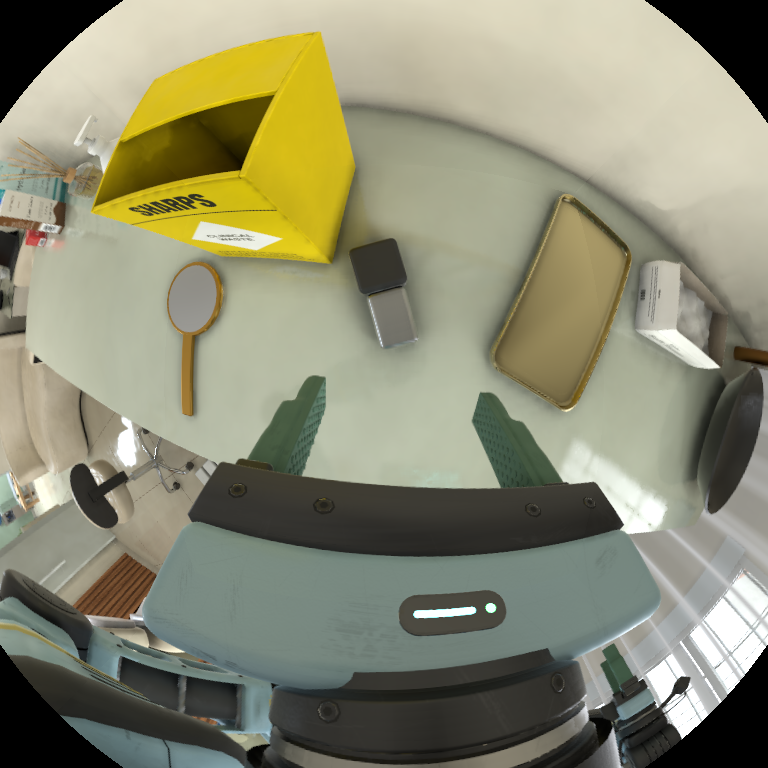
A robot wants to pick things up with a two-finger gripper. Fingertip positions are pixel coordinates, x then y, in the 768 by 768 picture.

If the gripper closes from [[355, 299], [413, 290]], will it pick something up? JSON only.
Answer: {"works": true}

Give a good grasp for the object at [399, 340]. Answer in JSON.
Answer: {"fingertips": [[353, 305], [417, 289]]}

